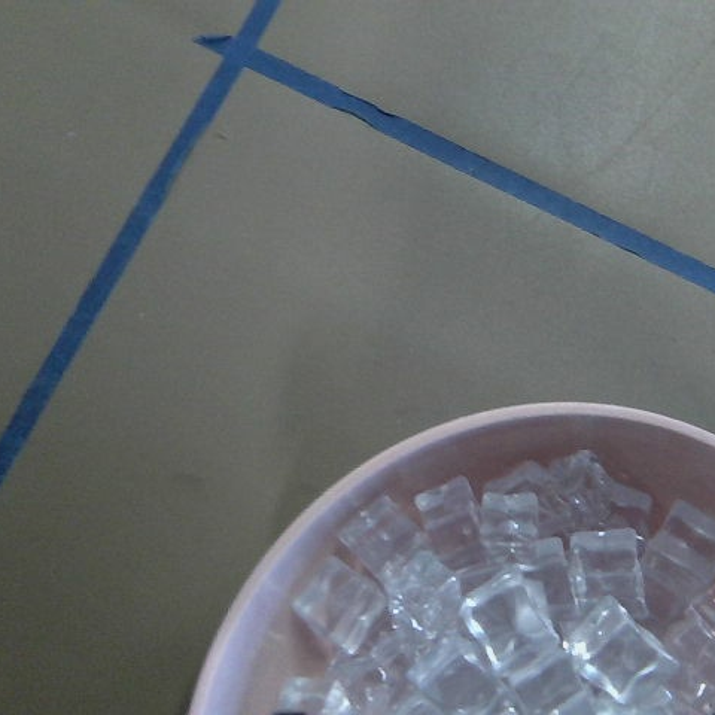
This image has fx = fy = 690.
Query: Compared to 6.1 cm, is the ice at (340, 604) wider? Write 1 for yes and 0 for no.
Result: 0
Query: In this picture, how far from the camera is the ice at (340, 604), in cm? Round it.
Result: 23 cm
